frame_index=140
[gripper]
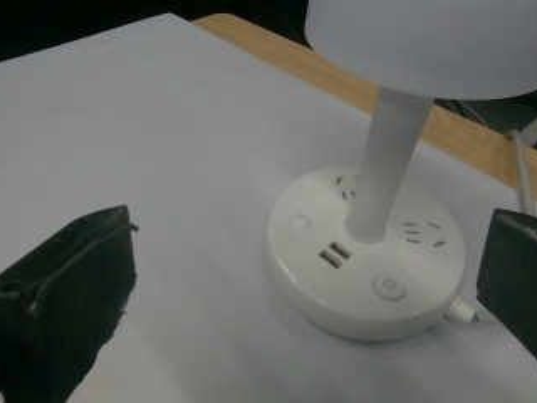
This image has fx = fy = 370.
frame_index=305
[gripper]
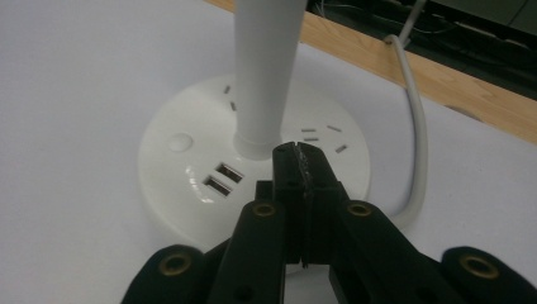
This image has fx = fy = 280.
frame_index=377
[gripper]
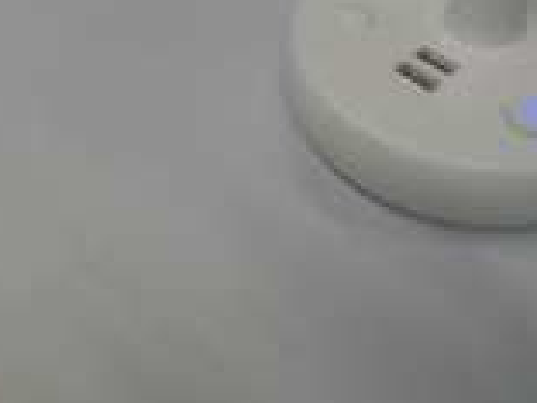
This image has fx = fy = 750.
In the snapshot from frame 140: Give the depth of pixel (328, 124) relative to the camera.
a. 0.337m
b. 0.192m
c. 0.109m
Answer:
a. 0.337m
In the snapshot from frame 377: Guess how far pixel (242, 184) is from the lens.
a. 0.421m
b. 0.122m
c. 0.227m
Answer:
c. 0.227m
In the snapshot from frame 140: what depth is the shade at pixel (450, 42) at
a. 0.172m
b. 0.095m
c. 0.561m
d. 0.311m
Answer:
b. 0.095m
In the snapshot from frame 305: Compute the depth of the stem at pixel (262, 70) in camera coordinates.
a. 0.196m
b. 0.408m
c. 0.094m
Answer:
c. 0.094m
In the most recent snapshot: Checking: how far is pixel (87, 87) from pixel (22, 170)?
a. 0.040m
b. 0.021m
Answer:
a. 0.040m
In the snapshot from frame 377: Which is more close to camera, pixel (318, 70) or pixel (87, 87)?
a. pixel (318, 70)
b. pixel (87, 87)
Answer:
a. pixel (318, 70)
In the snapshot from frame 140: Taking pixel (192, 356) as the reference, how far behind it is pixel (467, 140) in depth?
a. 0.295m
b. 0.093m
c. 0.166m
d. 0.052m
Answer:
c. 0.166m
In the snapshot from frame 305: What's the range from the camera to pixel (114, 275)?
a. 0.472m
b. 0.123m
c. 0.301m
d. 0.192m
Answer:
b. 0.123m
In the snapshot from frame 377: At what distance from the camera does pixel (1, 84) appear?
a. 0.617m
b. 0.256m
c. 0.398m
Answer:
b. 0.256m
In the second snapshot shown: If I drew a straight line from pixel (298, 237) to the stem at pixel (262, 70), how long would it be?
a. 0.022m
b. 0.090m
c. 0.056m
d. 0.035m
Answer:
c. 0.056m
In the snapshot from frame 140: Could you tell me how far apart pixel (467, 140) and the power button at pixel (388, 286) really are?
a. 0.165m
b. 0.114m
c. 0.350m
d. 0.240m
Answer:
d. 0.240m
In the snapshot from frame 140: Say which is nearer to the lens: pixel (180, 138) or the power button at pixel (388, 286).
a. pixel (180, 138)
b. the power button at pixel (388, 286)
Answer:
b. the power button at pixel (388, 286)
